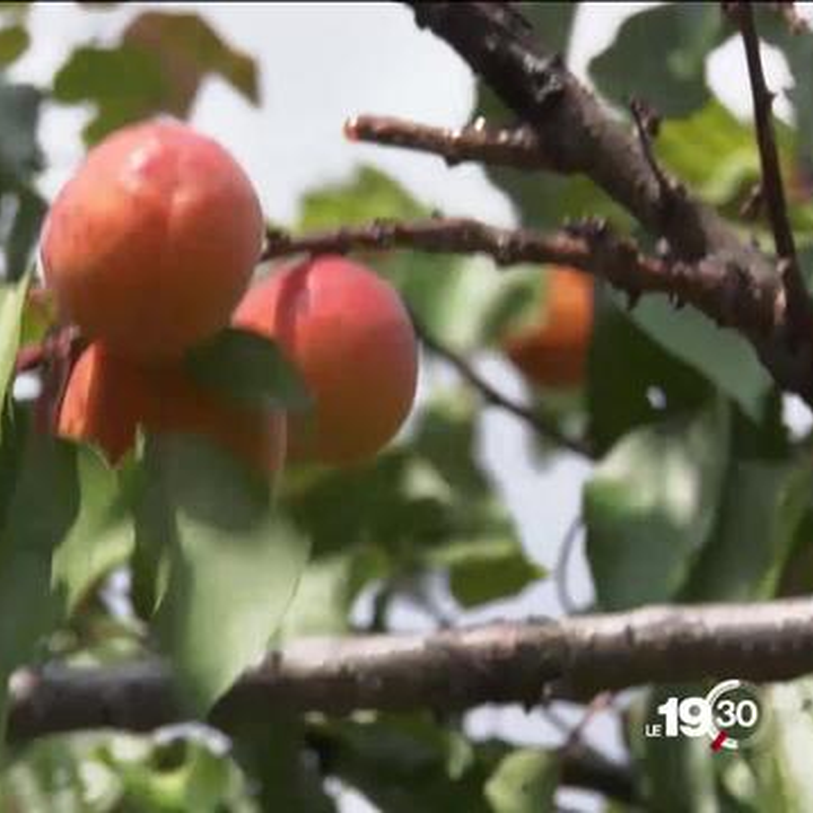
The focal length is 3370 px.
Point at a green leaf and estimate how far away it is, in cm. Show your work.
Location: (215, 563)
Opposite edges: (199, 439), (229, 685)
Apparent size = sqrt((229 - 199)**2 + (685 - 439)**2) = 248 px
True size ~ 5.0 cm
Depth = focal length * true size / apparent size = 3370 * 5.0 / 248 = 67.9 cm
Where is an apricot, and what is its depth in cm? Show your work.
Location: (152, 240)
Opposite edges: (109, 351), (195, 132)
Apparent size = sqrt((195 - 109)**2 + (351 - 132)**2) = 235 px
True size ~ 5.0 cm
Depth = focal length * true size / apparent size = 3370 * 5.0 / 235 = 71.7 cm
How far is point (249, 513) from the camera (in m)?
0.685
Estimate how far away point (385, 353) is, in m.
0.754
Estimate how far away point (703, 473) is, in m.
0.886
